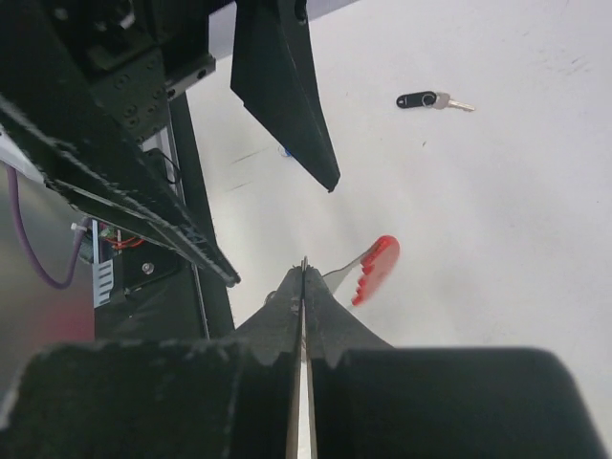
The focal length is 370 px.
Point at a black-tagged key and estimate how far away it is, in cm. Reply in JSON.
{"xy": [415, 99], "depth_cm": 46.0}
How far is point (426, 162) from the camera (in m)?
0.425
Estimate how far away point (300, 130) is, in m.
0.177
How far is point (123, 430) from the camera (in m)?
0.029
